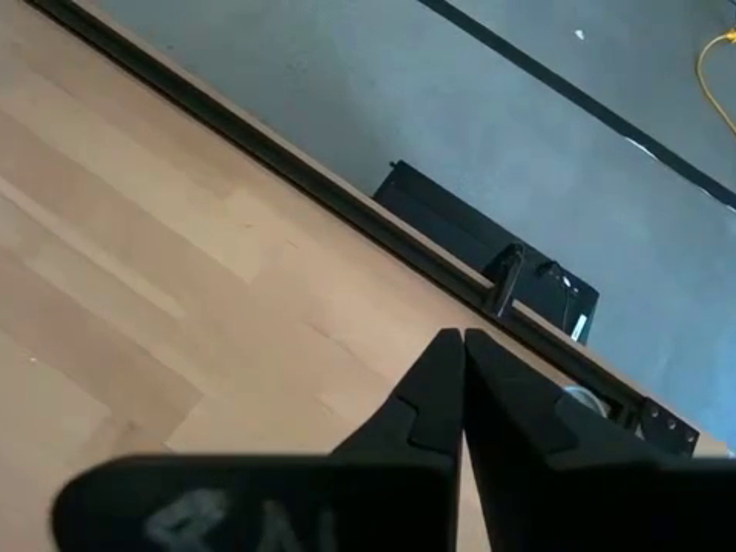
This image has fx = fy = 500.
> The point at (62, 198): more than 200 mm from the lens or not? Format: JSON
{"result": true}
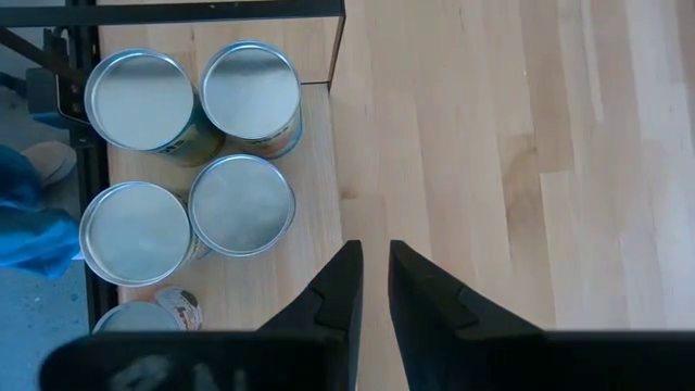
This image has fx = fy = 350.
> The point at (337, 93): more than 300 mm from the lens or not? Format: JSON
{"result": true}
